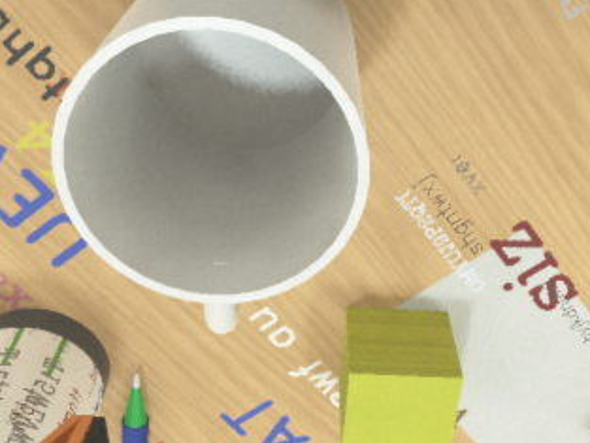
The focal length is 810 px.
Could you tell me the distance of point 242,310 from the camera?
374mm

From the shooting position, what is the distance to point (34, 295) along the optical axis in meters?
0.373

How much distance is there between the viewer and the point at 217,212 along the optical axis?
28.2 cm

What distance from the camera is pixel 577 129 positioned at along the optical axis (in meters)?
0.326

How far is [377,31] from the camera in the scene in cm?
30.9

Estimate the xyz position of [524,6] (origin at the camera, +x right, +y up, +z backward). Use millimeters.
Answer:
(87, 82, -302)

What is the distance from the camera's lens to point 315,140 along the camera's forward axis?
1.015 ft

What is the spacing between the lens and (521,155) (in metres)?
0.332

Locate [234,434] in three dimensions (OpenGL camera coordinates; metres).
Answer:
(-0.030, -0.108, -0.412)

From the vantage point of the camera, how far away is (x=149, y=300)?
1.224 ft
